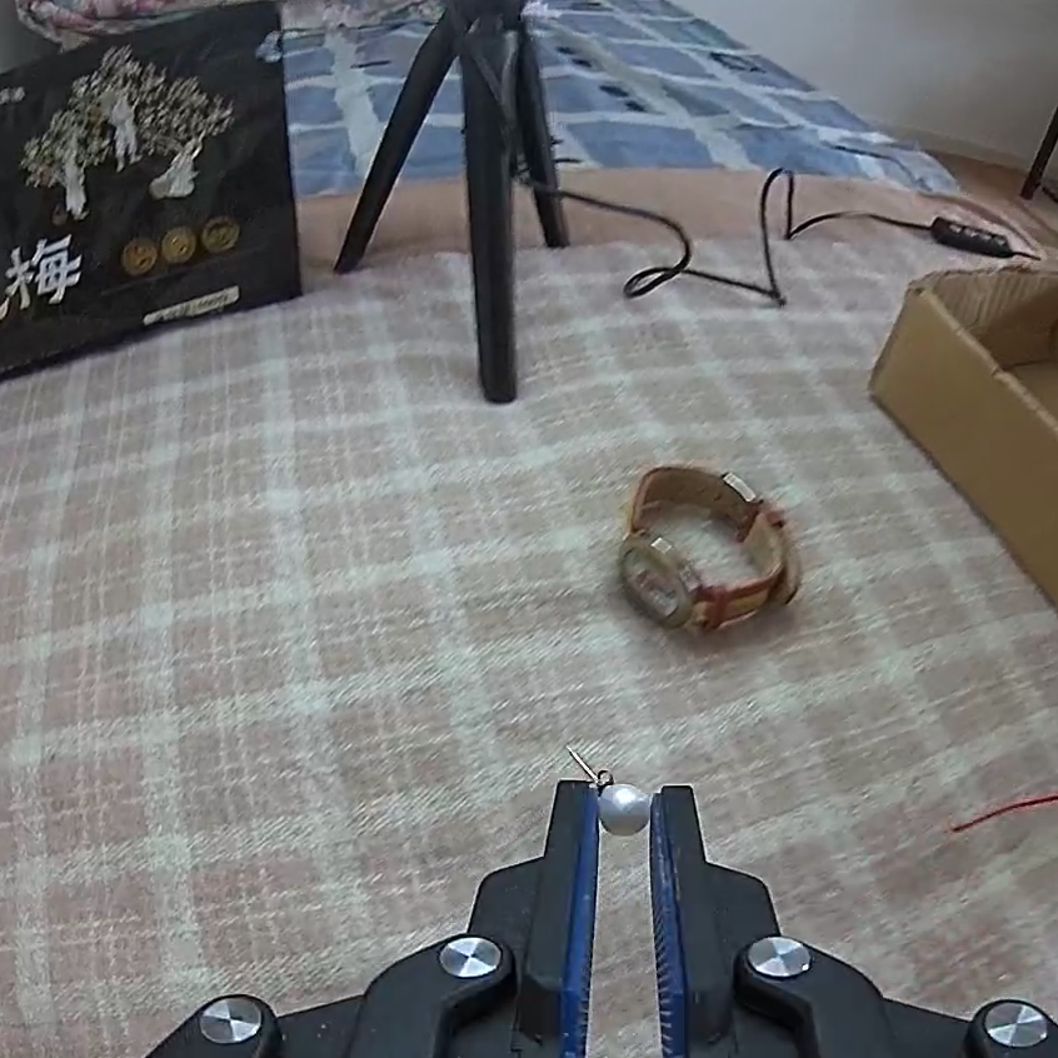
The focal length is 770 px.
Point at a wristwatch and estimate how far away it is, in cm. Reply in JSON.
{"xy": [658, 575], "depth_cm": 24.2}
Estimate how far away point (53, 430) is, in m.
0.26
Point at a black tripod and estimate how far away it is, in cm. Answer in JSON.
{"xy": [484, 28], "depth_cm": 23.1}
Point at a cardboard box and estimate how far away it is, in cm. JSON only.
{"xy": [998, 418], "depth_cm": 27.0}
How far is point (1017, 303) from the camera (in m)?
0.35
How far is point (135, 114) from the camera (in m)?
0.23
